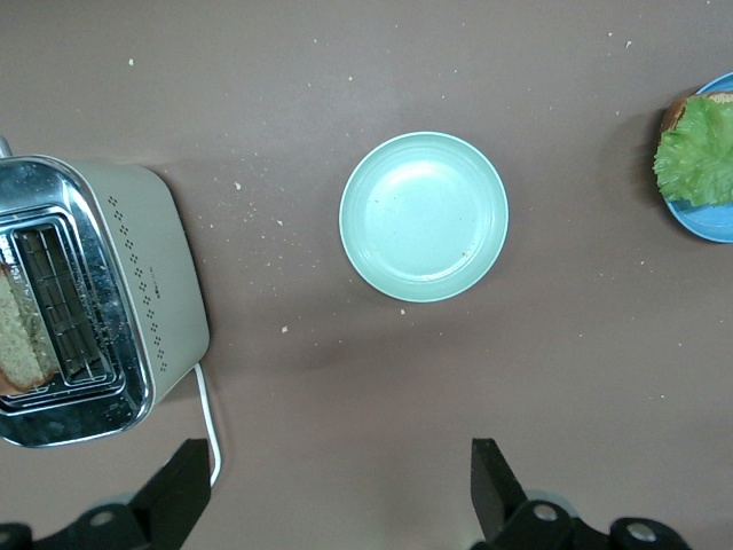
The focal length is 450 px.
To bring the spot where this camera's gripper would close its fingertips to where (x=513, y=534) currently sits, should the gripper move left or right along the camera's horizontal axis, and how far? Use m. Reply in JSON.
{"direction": "right", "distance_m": 0.042}

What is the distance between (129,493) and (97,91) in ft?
1.705

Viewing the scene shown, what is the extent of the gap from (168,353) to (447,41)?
17.80 inches

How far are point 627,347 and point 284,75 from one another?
1.810ft

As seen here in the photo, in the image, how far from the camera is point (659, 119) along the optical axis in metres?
0.528

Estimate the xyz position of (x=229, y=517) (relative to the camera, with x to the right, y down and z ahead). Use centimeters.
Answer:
(-19.7, 33.3, 61.7)

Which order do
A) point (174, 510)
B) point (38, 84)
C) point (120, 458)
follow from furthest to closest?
point (120, 458) → point (38, 84) → point (174, 510)

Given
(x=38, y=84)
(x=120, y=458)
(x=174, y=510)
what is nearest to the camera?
(x=174, y=510)

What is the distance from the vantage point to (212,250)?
54.2cm

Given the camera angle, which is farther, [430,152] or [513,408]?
[513,408]

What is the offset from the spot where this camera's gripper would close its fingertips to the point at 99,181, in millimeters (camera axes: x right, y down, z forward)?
(-222, -146, 213)

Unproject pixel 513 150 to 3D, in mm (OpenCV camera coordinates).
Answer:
(172, -155, 530)

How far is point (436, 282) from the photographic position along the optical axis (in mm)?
550

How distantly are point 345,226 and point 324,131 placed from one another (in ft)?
0.374

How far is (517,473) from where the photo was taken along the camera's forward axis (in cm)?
61.7

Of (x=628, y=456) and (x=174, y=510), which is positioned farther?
(x=628, y=456)

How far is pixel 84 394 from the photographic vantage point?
1.261 feet

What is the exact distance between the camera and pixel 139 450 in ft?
1.944

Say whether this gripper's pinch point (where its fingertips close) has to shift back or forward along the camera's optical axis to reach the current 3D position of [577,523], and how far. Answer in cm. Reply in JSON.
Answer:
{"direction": "back", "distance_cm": 6.2}

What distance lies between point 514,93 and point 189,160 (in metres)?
0.391

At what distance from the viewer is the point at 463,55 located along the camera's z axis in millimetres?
508

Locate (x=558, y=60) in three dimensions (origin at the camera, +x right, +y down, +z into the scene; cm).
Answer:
(21.9, -25.5, 51.2)

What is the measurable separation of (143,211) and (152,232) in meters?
0.022

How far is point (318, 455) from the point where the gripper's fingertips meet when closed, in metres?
0.476

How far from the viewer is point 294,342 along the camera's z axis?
0.569 metres

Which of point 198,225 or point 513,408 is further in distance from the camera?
point 513,408

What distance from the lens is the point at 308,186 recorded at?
1.743 ft
